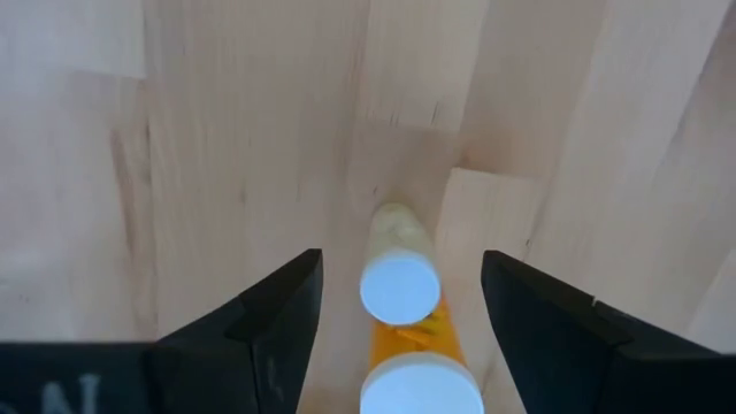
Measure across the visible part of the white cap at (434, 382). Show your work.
Real size ≈ 3.8 cm
Opposite edges: (365, 382), (474, 382)
Size in pixels = 474 - 365 = 109 px
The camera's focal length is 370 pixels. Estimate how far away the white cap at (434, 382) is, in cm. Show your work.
Distance = focal length · real size / size in pixels = 370 · 3.8 / 109 = 12.9 cm
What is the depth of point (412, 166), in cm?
17.0
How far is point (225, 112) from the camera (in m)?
0.17
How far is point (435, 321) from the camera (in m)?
0.15
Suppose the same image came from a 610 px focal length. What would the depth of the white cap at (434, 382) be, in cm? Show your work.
Distance = focal length · real size / size in pixels = 610 · 3.8 / 109 = 21.3 cm
